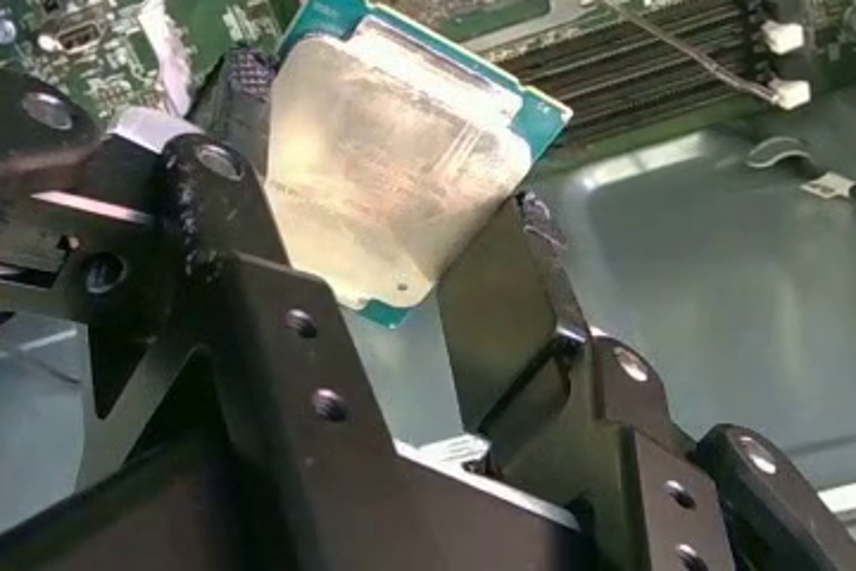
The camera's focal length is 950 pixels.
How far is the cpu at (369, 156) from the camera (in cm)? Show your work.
Actual size ≈ 4.0 cm
Endpoints: (268, 101), (483, 218)
Apparent size = √((483 − 268)² + (218 − 101)²) = 245 px
Distance from the camera = focal length × actual size / apparent size = 950 × 4.0 / 245 = 15.5 cm
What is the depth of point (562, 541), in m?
0.089
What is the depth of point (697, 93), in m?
0.299
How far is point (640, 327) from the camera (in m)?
0.259
